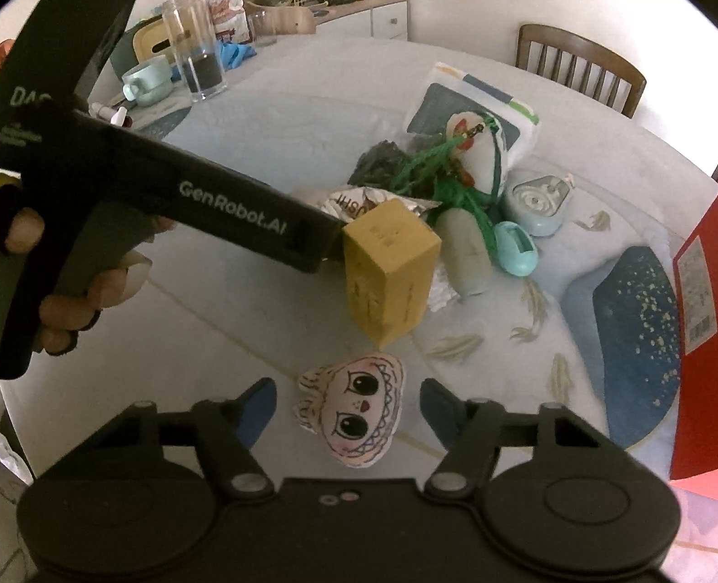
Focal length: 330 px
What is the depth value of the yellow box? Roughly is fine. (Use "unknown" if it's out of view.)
13 cm.
